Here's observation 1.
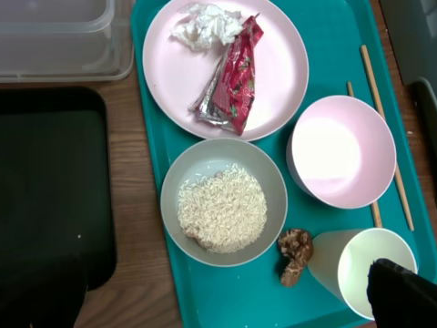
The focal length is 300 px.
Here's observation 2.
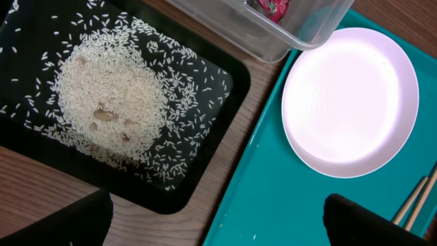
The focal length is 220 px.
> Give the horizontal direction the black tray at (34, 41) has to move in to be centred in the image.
Right
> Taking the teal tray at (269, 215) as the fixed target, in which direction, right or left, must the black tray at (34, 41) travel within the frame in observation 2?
Right
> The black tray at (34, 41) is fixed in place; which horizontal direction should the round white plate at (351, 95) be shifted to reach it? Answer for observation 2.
Left
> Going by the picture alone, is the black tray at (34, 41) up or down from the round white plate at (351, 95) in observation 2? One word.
Up
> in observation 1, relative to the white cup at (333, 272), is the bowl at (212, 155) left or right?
Left
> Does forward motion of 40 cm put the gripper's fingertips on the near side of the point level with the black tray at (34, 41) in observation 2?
No
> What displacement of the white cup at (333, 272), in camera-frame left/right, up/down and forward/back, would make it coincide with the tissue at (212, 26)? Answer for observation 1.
Left: 10.8 cm, then up: 24.3 cm, then forward: 6.4 cm
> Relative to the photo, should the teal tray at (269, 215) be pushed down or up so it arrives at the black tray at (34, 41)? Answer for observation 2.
Up
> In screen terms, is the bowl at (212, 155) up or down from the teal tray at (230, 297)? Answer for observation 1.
Up
